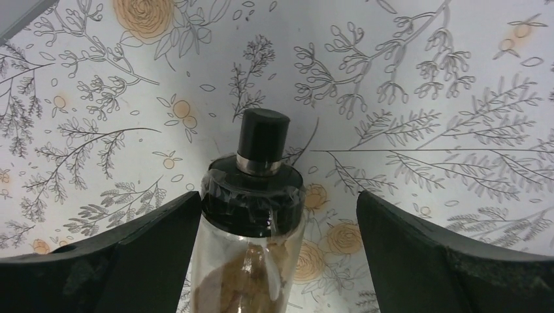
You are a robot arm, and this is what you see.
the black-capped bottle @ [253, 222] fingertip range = 26 mm.
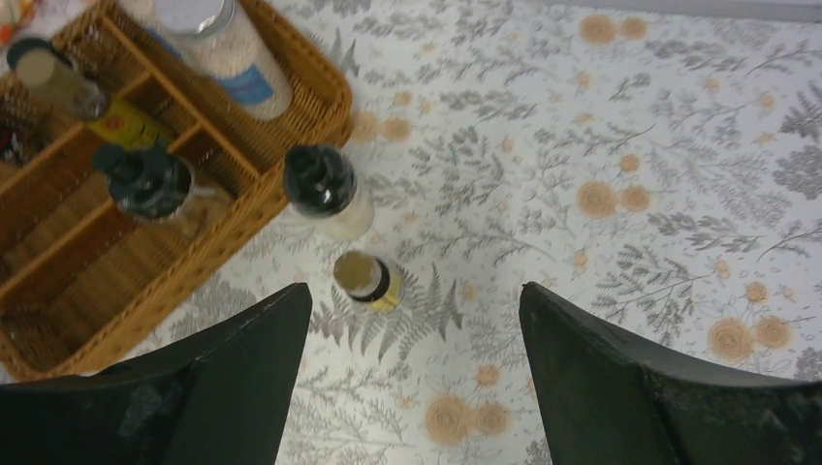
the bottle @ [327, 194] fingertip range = 197 mm.
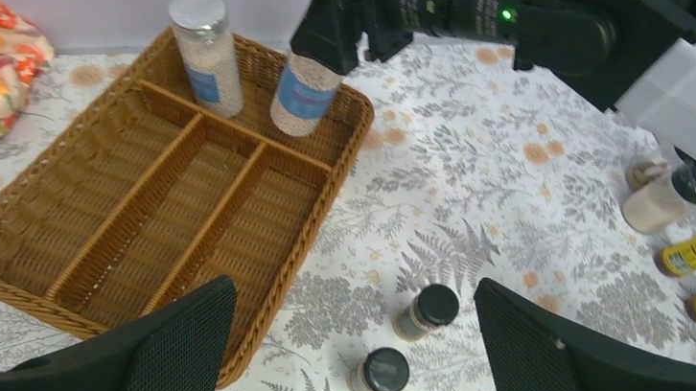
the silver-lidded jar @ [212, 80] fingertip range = 419 mm.
